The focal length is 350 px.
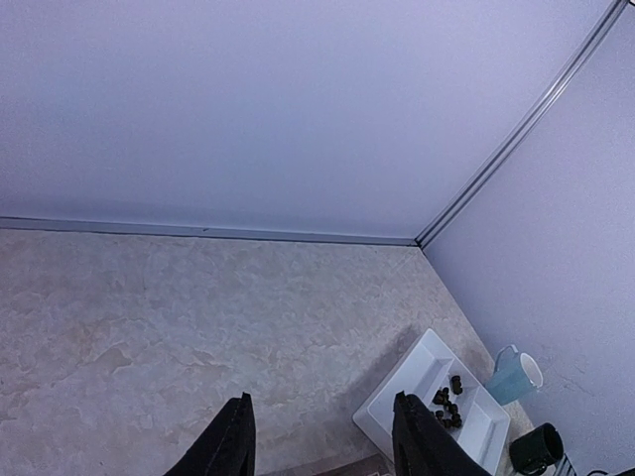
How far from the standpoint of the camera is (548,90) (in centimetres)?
69.4

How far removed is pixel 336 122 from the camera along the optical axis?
52.6cm

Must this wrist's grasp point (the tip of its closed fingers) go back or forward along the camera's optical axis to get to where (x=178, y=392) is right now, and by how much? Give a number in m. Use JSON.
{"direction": "forward", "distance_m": 0.255}

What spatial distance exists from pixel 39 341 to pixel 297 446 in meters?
0.33

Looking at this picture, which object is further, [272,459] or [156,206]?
[156,206]

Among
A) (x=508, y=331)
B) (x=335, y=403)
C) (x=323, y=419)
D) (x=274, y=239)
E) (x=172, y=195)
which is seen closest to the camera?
(x=323, y=419)

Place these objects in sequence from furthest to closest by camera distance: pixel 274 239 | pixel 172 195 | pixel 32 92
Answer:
pixel 274 239
pixel 172 195
pixel 32 92

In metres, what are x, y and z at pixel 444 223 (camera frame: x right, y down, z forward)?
(0.357, -0.042, 0.948)

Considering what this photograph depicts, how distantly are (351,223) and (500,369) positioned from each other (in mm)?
456

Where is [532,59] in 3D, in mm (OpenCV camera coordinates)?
(458, -385, 586)

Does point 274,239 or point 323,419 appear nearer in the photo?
point 323,419

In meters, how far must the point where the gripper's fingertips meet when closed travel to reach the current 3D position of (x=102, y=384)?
0.33

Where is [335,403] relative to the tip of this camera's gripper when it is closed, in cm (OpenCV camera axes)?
(2.3, 17.9, 35.7)

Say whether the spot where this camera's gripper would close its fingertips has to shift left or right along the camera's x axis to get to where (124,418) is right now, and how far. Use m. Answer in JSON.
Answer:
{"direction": "left", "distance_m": 0.203}

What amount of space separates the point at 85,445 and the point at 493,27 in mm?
819

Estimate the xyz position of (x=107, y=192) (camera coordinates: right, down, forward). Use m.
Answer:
(-0.295, -0.064, 0.427)

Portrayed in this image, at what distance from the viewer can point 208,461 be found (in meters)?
0.06

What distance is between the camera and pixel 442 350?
0.62m

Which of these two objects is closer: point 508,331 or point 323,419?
point 323,419

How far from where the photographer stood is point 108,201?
440 mm

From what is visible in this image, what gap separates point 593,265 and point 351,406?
0.64 metres

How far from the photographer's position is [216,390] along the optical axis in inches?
14.84

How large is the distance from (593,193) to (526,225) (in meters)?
0.20

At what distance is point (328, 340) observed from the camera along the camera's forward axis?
1.744ft

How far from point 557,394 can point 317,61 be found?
89.5 centimetres

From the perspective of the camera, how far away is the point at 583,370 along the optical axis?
24.68 inches

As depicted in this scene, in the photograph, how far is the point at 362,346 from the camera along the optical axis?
55.9 centimetres
